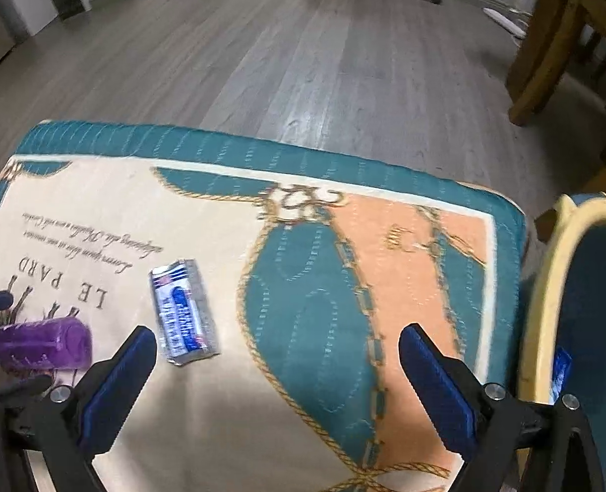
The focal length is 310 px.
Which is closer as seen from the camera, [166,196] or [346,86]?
[166,196]

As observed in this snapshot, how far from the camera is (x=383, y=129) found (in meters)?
0.517

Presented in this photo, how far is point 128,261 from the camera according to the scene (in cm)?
17.3

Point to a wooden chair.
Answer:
[557, 45]

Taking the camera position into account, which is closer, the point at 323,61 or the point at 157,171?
the point at 157,171

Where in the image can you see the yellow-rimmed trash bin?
(545, 298)

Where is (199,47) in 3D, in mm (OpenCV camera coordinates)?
(-269, -544, 671)

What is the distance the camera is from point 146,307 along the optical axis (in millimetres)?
162

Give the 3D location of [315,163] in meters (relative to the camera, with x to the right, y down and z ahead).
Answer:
(0.009, -0.054, 0.194)

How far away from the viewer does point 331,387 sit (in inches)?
5.60

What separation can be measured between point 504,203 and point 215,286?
0.207 metres

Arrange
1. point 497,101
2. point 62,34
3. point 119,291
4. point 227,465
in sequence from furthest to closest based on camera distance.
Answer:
point 62,34 > point 497,101 > point 119,291 > point 227,465

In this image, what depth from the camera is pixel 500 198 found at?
0.193 meters

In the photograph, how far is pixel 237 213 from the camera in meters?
0.184

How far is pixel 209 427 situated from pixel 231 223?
11.9 cm

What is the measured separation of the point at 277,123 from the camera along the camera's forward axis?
527mm

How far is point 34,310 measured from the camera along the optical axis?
158 millimetres

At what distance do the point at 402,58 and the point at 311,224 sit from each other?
0.680m

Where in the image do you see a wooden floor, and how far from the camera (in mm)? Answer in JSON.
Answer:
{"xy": [282, 45], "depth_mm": 652}

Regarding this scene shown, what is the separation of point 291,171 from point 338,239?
2.19 inches
